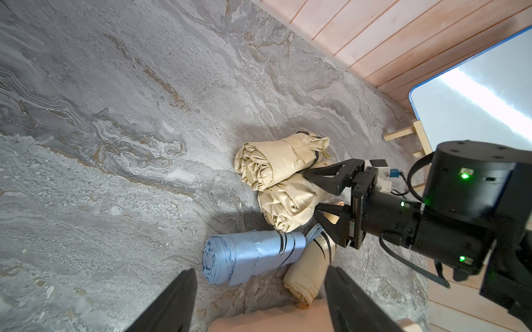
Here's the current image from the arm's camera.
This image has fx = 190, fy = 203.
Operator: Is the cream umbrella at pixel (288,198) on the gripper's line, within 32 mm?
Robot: no
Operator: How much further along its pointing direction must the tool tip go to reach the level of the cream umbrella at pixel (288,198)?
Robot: 156 mm
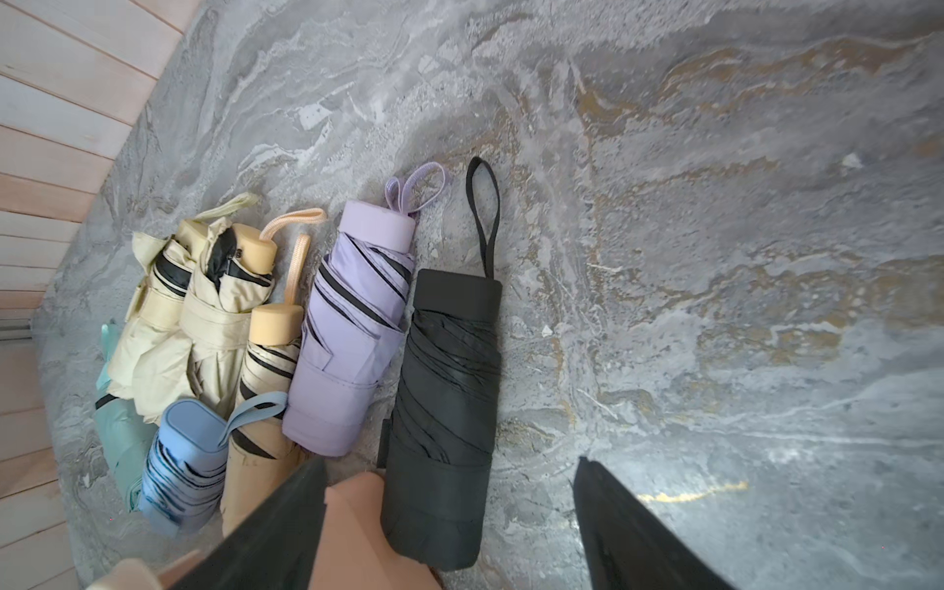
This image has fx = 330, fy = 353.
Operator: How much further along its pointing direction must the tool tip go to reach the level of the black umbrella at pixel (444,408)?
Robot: 77 mm
